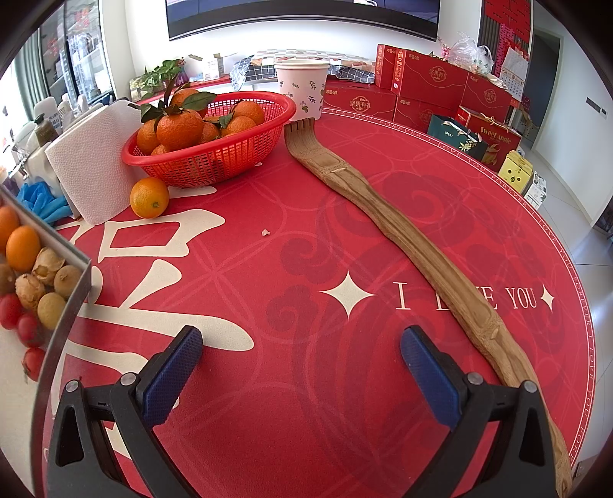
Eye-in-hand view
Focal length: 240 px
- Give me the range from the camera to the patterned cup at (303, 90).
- 23.3 cm
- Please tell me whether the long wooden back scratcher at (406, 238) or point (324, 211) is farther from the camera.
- point (324, 211)
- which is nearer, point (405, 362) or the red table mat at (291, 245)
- point (405, 362)
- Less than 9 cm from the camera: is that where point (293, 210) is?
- no
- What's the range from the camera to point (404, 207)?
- 17.2 cm
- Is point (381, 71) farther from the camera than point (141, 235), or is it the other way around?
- point (381, 71)
